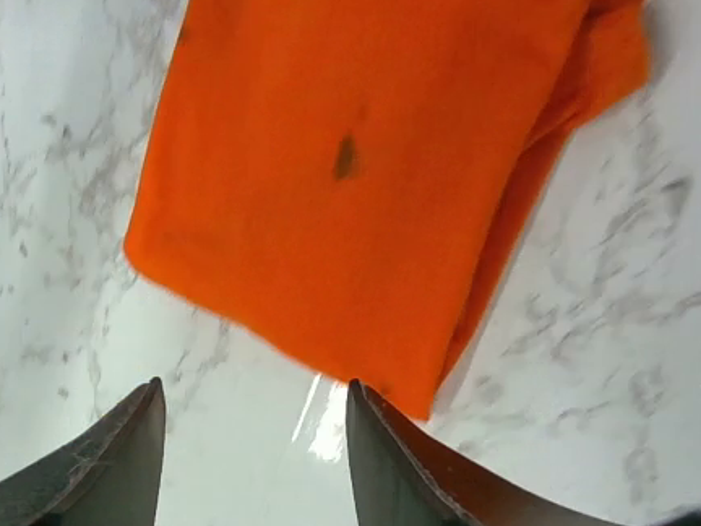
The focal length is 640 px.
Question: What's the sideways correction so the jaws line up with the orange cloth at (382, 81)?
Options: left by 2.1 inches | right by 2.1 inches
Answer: right by 2.1 inches

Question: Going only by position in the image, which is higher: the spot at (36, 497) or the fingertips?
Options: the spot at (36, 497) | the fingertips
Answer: the fingertips

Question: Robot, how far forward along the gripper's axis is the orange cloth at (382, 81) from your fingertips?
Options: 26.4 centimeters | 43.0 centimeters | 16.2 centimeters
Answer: 16.2 centimeters

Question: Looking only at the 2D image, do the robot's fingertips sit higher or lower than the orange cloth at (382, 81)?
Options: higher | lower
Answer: lower

